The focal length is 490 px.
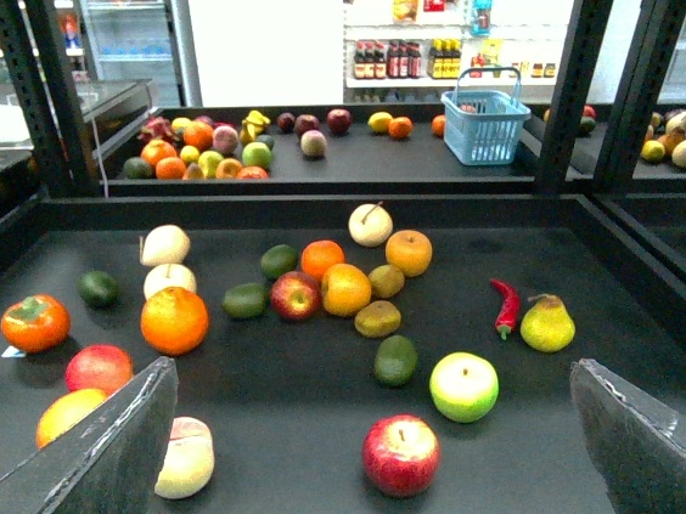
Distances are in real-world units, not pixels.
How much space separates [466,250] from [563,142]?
0.337 meters

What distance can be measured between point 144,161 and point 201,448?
1.073 m

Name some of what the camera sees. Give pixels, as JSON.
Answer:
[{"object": "black metal-framed shelf", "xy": [305, 212]}]

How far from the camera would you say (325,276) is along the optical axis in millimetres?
795

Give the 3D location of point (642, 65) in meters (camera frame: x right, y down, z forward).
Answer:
(0.601, -0.385, 0.987)

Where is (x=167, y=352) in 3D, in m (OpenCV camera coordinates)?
(-0.258, 0.141, 0.699)

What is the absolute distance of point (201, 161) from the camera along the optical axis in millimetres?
1372

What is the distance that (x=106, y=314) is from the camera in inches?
31.33

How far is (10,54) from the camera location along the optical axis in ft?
2.894

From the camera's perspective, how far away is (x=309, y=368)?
0.685 m

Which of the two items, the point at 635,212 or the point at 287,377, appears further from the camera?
the point at 635,212

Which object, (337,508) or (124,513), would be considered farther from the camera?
(337,508)

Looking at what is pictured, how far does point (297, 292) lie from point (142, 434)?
2.233 feet

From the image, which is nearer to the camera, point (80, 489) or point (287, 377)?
point (80, 489)

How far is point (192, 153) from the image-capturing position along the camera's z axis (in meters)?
1.472

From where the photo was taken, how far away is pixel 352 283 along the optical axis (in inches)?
30.47

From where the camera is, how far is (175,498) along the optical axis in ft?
1.647

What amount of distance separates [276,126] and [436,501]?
166.7 centimetres
